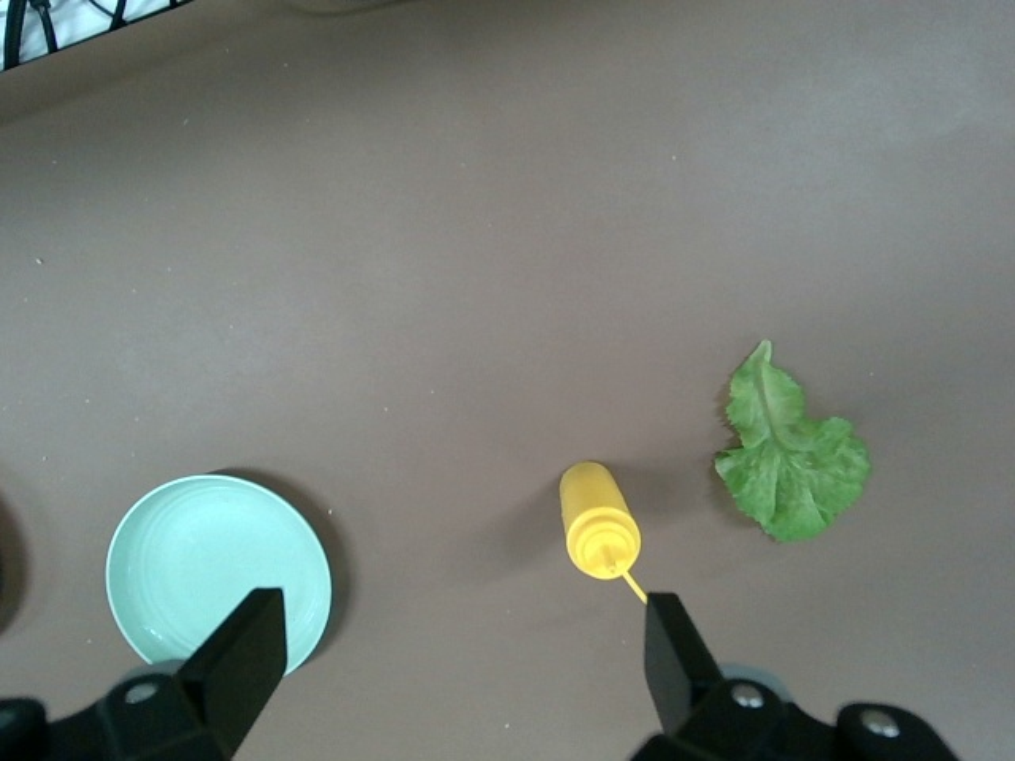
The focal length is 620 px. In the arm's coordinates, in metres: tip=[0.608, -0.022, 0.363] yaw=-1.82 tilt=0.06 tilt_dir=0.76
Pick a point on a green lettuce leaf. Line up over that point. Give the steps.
Green lettuce leaf: at (789, 452)
Spot straight below the gripper: (516, 416)
Error right in the image: about 0.228 m
Error up in the image: about -0.033 m
Image right, in the arm's axes = (cos(yaw), sin(yaw)) = (cos(-1.82), sin(-1.82)) = (-0.247, -0.969)
Image up, in the arm's axes = (-sin(yaw), cos(yaw)) = (0.969, -0.247)
Move = error right * image right + error up * image up = 0.228 * (-0.247, -0.969) + (-0.033) * (0.969, -0.247) = (-0.088, -0.213) m
New position = tip + move = (0.608, -0.022) + (-0.088, -0.213) = (0.520, -0.235) m
Length of the move = sqrt((-0.088)^2 + (-0.213)^2) = 0.230 m
Lined up already (within 0.02 m)? 0.230 >= 0.02, so no
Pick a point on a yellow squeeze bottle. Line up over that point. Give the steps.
Yellow squeeze bottle: at (600, 520)
Spot straight below the gripper: (516, 416)
Error right in the image: about 0.057 m
Error up in the image: about -0.049 m
Image right, in the arm's axes = (cos(yaw), sin(yaw)) = (cos(-1.82), sin(-1.82)) = (-0.247, -0.969)
Image up, in the arm's axes = (-sin(yaw), cos(yaw)) = (0.969, -0.247)
Move = error right * image right + error up * image up = 0.057 * (-0.247, -0.969) + (-0.049) * (0.969, -0.247) = (-0.062, -0.043) m
New position = tip + move = (0.608, -0.022) + (-0.062, -0.043) = (0.546, -0.065) m
Length of the move = sqrt((-0.062)^2 + (-0.043)^2) = 0.075 m
Lined up already (within 0.02 m)? 0.075 >= 0.02, so no
